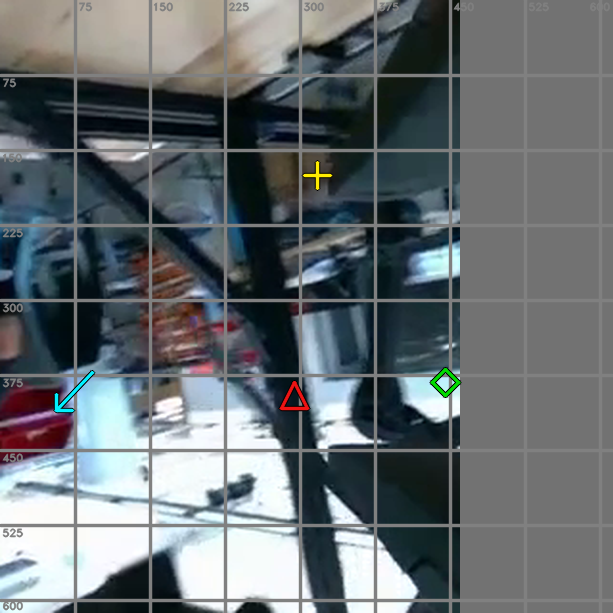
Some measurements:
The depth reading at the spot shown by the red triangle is 0.61 meters.
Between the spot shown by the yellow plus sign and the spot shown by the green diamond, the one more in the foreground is the spot shown by the yellow plus sign.
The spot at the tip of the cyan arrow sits 4.71 meters from the camera.
